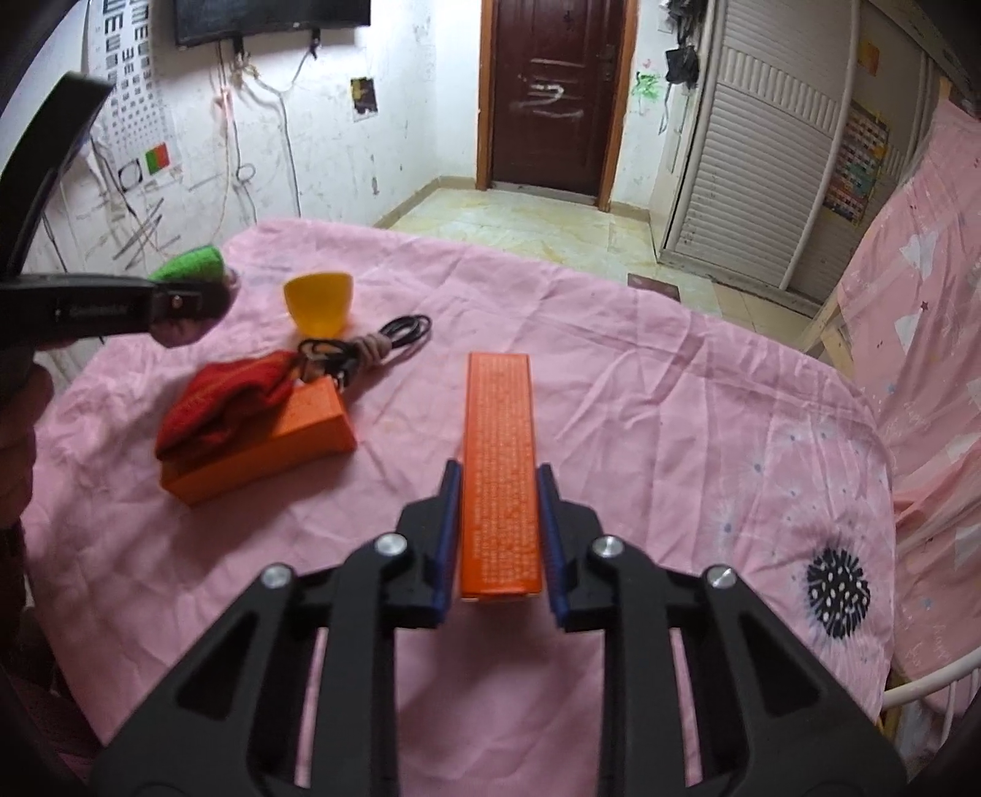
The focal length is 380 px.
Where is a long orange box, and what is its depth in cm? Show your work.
Position in the image: (500, 465)
Opposite edges: (461, 476), (537, 476)
Span in the image = 537 - 461 = 76 px
Physical span ~ 2.4 cm
Depth = focal length * physical span / span in the image = 380 * 2.4 / 76 = 12.0 cm
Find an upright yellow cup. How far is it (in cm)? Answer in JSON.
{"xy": [319, 303], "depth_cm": 18.2}
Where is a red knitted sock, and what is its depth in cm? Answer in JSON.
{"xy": [226, 399], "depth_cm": 11.5}
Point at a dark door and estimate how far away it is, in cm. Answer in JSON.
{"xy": [548, 92], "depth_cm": 180.1}
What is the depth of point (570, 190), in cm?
225.9
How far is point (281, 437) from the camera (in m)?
0.13
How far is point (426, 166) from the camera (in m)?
2.12
